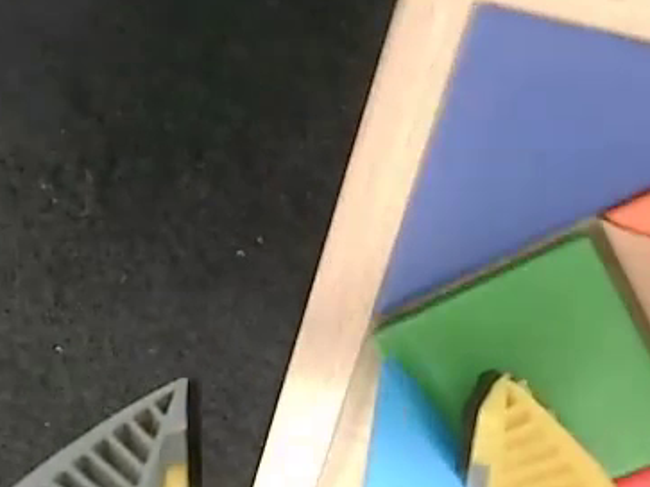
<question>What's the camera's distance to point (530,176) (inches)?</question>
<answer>4.8 inches</answer>
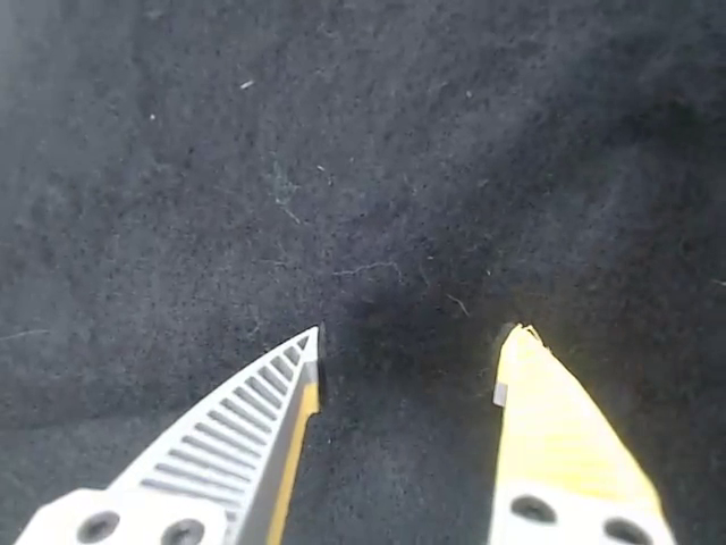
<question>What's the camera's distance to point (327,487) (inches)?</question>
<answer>6.0 inches</answer>
